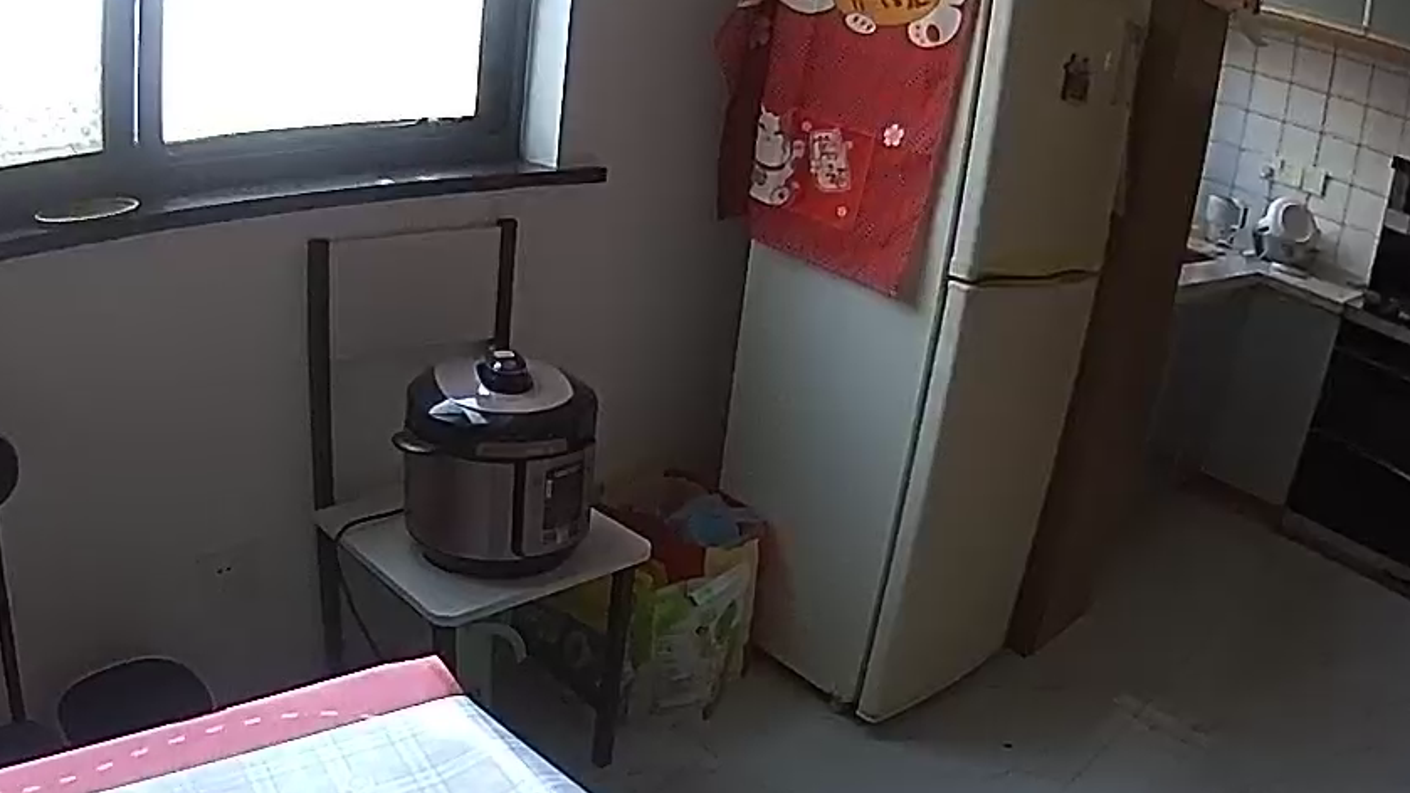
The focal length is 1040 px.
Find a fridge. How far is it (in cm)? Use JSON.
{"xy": [893, 429], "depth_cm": 168.2}
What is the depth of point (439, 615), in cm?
135.6
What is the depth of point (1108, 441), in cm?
203.3
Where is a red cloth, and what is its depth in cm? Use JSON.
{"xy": [854, 41], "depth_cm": 151.6}
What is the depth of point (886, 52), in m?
1.479
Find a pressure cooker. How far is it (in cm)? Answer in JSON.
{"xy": [499, 435], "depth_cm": 132.4}
